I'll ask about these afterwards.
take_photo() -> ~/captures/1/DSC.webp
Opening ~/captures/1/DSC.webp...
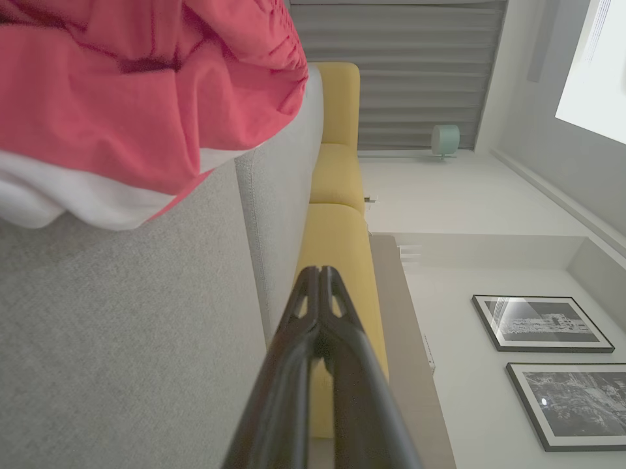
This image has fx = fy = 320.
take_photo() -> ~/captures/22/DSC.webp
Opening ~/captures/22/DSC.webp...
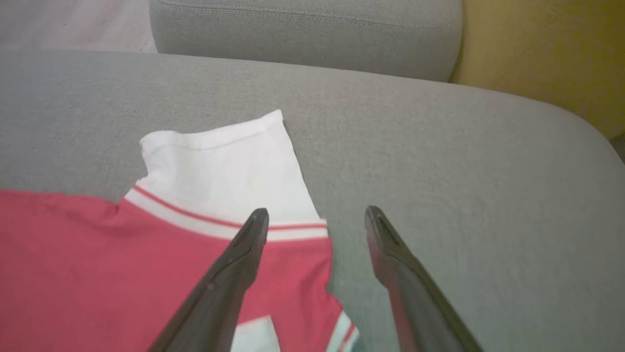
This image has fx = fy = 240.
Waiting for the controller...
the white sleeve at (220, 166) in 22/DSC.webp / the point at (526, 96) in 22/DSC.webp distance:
45 centimeters
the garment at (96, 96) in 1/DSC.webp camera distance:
11 centimeters
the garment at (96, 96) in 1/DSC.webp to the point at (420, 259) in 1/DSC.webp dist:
231 centimeters
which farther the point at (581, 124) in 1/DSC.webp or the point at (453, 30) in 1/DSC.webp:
the point at (453, 30) in 1/DSC.webp
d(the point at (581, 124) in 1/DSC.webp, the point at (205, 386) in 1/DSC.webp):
334 centimeters
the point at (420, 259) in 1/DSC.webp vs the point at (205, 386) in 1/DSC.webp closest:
the point at (205, 386) in 1/DSC.webp
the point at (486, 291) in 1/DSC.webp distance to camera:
203 centimeters
